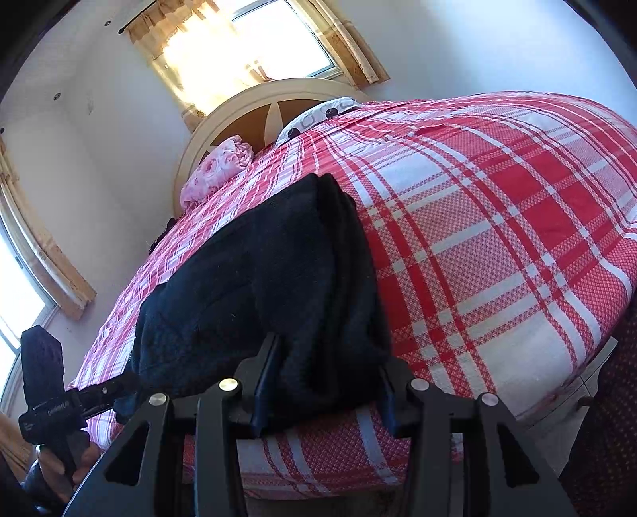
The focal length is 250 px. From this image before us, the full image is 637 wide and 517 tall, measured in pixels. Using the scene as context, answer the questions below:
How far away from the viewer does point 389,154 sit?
21.0 centimetres

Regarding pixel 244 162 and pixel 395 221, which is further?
pixel 244 162

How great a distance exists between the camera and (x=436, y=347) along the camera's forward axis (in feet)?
0.34

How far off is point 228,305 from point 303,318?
2.11 inches

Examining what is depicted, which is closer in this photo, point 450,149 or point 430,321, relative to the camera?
point 430,321

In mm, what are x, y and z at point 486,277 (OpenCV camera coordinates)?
(86, 2, 106)

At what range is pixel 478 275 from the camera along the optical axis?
109 millimetres

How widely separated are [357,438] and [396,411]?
4.6 centimetres

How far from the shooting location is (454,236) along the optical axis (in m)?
0.13

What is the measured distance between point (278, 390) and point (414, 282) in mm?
87

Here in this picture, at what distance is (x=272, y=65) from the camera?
135.9cm

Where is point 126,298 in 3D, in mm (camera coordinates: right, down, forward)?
(-681, 87, 653)

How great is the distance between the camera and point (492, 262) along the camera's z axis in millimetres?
108

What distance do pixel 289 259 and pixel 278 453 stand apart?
108mm

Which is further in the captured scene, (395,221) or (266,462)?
(395,221)

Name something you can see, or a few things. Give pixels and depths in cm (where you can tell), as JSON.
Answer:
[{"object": "curtained window", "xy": [247, 48]}, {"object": "pink pillow", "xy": [219, 167], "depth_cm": 128.2}, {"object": "round wooden headboard", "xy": [255, 111], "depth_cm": 150.4}, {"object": "white spotted pillow", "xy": [323, 113], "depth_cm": 126.5}]

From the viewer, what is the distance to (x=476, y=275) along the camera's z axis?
0.11m

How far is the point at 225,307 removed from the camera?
13.4 cm
